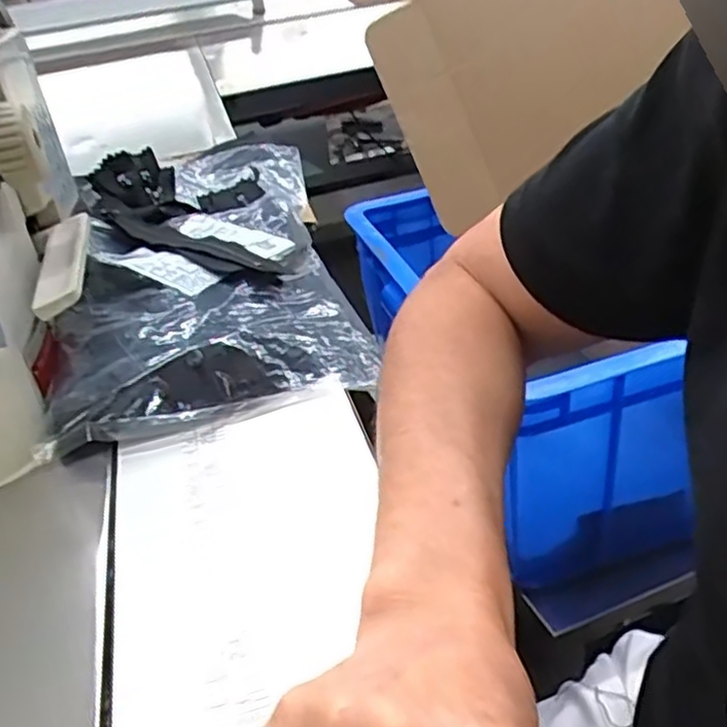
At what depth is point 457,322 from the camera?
32.5cm

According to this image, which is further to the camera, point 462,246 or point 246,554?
point 246,554

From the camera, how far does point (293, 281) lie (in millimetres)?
434

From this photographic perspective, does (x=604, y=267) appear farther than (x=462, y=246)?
No

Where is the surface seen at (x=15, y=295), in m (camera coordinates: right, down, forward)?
(-0.177, -0.035, 0.375)

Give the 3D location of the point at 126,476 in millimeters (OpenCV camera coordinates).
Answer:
(-118, 56, 366)

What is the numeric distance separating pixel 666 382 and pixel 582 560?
0.17 metres

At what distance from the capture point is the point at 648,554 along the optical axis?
582 millimetres

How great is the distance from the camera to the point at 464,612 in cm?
21.9

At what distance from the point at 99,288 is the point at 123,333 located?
0.06m

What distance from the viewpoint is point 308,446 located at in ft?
1.30

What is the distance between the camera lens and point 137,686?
38.3 cm

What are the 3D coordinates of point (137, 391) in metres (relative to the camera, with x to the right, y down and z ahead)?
(-0.112, 0.014, 0.364)

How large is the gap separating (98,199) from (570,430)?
0.38 meters

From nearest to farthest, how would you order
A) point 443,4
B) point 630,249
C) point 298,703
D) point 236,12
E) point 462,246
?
point 298,703, point 630,249, point 462,246, point 443,4, point 236,12

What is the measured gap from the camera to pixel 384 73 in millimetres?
714

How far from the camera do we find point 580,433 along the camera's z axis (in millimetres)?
500

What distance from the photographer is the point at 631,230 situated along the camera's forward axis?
28.3 cm

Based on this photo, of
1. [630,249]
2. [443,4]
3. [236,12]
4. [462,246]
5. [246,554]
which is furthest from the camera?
[236,12]

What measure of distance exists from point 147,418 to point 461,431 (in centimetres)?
16.8

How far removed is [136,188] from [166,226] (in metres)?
0.07

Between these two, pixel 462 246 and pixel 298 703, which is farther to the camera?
pixel 462 246

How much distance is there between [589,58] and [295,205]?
468mm
